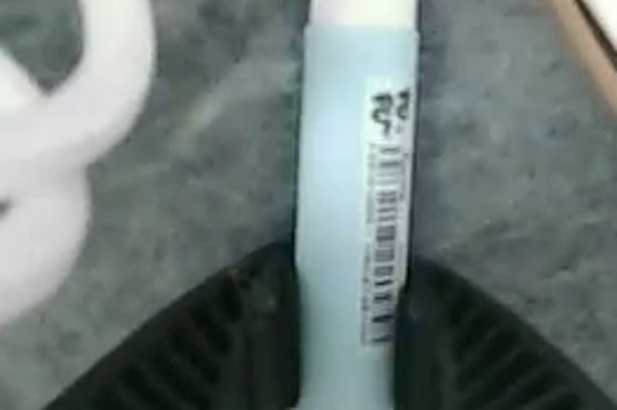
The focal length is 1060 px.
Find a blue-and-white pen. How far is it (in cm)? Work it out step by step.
Pixel: (361, 27)
Edges: (301, 279), (402, 285)
Apparent size = √((402 - 301)² + (285 - 279)²) = 101 px
Actual size ≈ 1.1 cm
Distance = focal length × actual size / apparent size = 1060 × 1.1 / 101 = 11.5 cm
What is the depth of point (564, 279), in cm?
12.2
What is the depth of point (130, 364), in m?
0.10
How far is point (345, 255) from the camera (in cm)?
11.1
